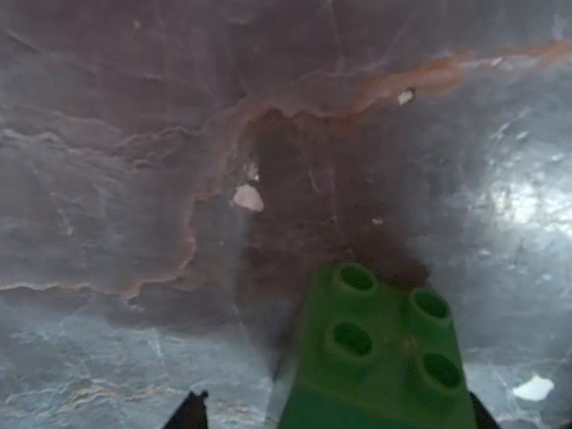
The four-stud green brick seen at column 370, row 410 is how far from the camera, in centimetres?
7.6
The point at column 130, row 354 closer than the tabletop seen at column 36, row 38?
No.
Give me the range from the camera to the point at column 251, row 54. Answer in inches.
3.3
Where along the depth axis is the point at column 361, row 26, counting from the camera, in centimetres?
7.7
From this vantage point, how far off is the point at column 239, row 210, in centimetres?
10.0
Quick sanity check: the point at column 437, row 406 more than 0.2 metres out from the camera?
No.
